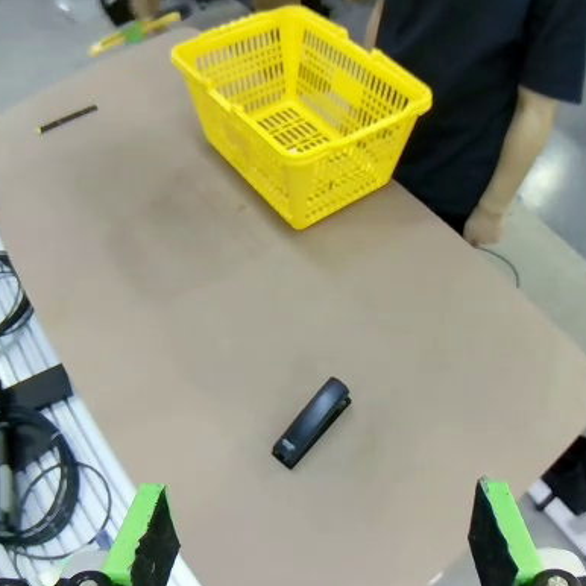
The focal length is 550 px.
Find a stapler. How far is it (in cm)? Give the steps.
Position in the image: (313, 424)
Opposite edges: (278, 461), (345, 384)
Apparent size = √((345 - 278)² + (461 - 384)²) = 102 px
Physical size ≈ 11.9 cm
Depth = focal length · physical size / apparent size = 550 · 11.9 / 102 = 64.2 cm
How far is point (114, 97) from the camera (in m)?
1.011
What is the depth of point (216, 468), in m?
0.647
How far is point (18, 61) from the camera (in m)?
2.605
